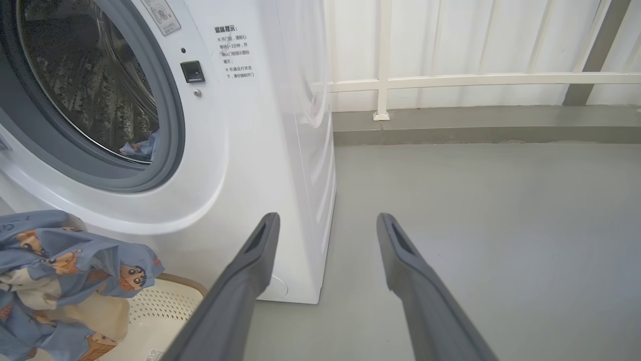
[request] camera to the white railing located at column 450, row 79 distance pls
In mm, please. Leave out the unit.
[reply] 910
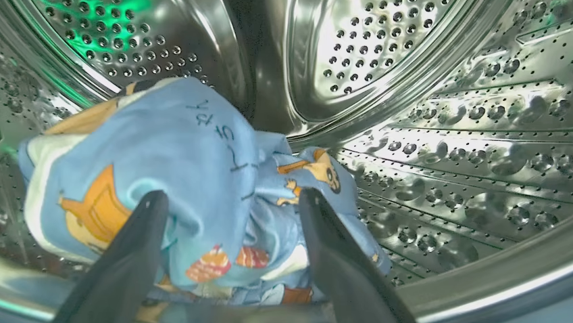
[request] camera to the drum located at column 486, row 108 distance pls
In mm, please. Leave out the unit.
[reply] 299
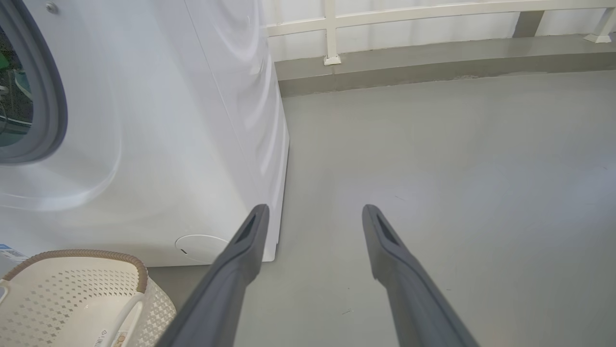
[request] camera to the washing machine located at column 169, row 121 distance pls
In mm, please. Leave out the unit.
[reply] 224
